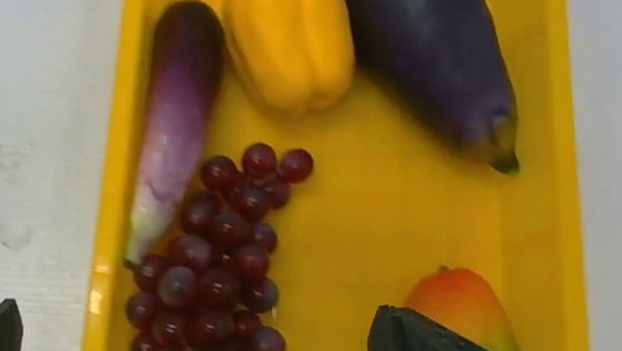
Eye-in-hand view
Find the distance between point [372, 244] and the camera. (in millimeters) 388
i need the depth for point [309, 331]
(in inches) 14.4
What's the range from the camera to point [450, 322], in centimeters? 33.3
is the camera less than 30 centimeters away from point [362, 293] No.
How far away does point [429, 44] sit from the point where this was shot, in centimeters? 36.8
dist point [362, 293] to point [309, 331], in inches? 1.5
